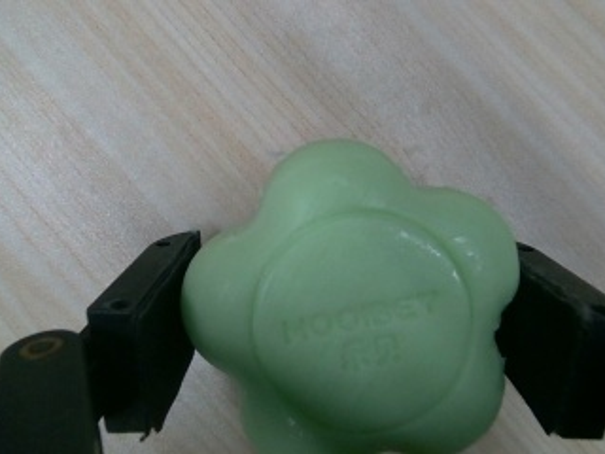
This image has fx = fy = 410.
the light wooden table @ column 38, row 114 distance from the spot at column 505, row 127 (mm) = 120
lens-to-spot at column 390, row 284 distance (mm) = 62
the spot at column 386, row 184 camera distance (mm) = 66
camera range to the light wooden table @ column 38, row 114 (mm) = 103
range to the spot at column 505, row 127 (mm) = 108
